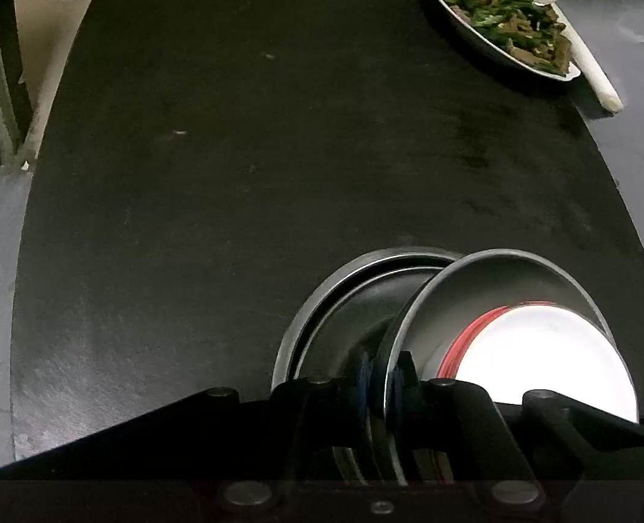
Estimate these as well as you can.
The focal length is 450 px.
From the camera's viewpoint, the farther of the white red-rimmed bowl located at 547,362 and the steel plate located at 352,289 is the steel plate.
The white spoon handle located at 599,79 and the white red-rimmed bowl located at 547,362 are 380 millimetres apart.
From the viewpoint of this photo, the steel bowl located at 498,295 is 171 millimetres away.
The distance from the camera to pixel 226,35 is 299 millimetres.
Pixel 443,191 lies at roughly 296 millimetres from the camera.
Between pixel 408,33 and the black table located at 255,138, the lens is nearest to the black table located at 255,138.
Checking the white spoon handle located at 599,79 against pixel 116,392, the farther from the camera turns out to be the white spoon handle located at 599,79.
